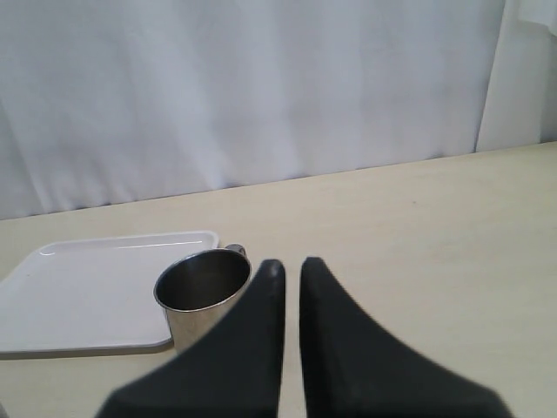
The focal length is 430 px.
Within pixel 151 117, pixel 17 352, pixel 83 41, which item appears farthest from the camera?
pixel 151 117

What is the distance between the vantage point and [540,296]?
0.41 m

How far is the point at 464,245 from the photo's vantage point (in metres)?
0.49

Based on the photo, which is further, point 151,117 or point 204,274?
point 151,117

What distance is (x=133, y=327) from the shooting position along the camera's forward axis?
1.451 feet

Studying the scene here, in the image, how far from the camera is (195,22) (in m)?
0.61

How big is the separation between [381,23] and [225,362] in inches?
25.03

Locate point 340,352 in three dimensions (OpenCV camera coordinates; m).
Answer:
(0.010, 0.026, 0.070)

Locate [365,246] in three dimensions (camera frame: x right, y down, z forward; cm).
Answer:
(10.6, 6.5, 51.7)

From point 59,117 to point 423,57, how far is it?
22.09 inches

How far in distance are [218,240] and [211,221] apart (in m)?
0.07

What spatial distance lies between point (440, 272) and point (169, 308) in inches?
11.14

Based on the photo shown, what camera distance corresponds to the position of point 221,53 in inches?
24.78

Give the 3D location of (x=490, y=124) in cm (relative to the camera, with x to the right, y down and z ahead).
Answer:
(34.5, -11.0, 70.2)

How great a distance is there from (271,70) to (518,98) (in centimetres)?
39.1

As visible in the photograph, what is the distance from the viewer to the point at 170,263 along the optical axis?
543 millimetres

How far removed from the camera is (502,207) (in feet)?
1.82

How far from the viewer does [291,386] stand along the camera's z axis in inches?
13.88

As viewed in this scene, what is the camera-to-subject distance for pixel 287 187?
2.296 feet

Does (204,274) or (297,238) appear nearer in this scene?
(204,274)

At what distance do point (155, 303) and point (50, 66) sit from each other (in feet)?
1.29

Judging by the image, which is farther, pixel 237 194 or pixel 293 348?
pixel 237 194

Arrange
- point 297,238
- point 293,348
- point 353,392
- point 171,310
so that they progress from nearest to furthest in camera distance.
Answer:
point 353,392, point 171,310, point 293,348, point 297,238
